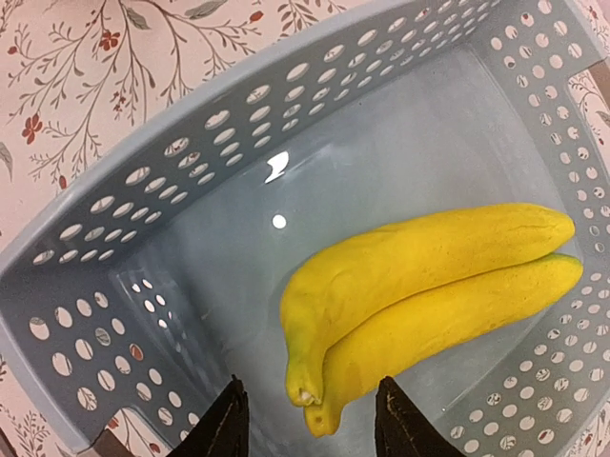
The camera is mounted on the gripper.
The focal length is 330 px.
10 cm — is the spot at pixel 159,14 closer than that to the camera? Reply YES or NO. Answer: NO
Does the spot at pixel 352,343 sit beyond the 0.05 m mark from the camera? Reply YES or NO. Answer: YES
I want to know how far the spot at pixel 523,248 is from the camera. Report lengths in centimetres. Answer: It's 13.5 cm away.
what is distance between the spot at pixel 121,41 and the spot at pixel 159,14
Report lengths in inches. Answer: The distance is about 1.1 in.
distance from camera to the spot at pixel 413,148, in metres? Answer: It's 0.174 m away.
